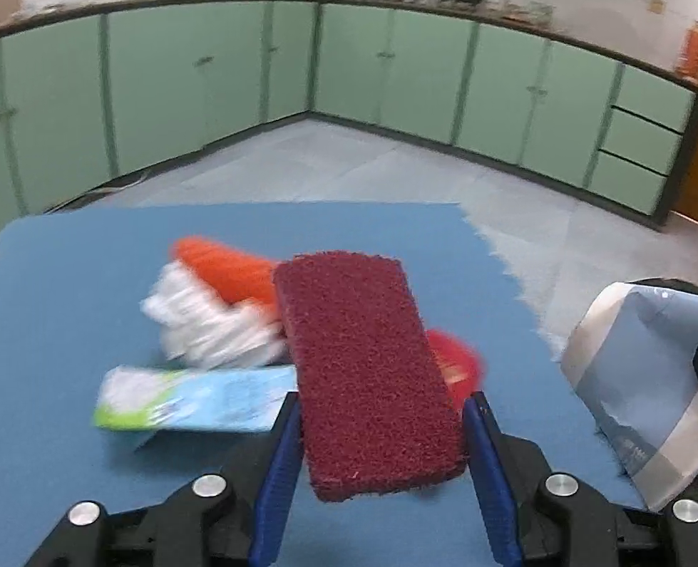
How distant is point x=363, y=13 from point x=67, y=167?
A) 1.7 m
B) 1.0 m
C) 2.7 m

A)

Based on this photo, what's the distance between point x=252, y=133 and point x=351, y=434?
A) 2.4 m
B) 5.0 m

A)

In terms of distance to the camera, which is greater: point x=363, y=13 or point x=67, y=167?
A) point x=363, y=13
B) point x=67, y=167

A)

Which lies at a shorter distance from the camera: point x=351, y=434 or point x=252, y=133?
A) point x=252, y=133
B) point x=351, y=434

B)

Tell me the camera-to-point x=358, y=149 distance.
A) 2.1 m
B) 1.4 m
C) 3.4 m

A)

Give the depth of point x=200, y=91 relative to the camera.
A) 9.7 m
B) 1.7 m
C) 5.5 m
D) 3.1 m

B)

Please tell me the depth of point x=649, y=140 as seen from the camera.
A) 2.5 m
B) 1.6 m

B)

